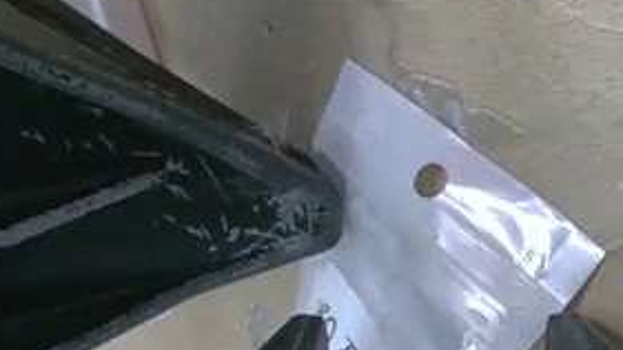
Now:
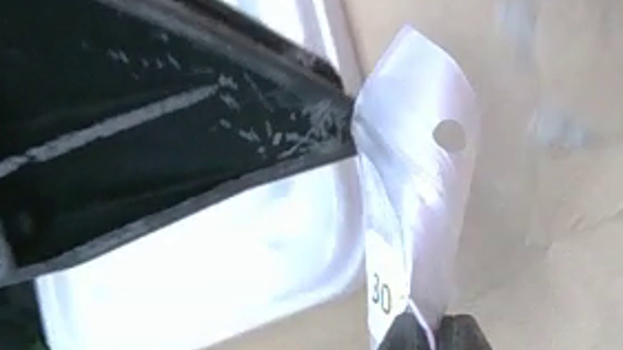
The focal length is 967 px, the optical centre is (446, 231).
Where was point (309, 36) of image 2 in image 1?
out of view
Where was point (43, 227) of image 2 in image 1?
moved
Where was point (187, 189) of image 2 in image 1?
moved
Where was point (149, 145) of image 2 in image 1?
moved
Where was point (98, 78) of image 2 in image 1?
moved
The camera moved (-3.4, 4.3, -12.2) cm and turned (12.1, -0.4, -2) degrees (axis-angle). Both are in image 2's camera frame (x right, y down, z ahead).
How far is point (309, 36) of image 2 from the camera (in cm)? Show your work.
Same point in image 1: out of view, so can't triangulate
Depth ≈ 32.8 cm
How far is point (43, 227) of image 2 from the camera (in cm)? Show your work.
Same point in image 1: it moved, so can't triangulate
Depth ≈ 19.1 cm
